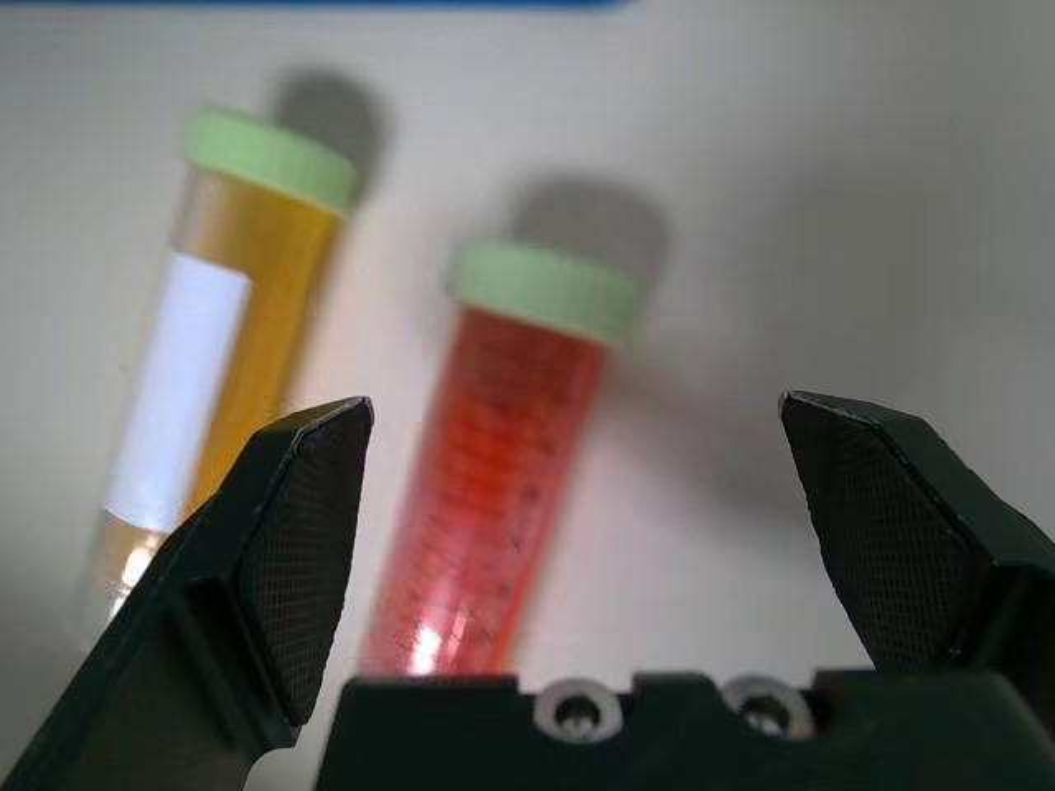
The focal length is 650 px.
the green cap at 233,144, width
(in centimeters)
1.2 cm
Tell me the distance from the camera to the green cap at 233,144. (in centimeters)
12.6 cm
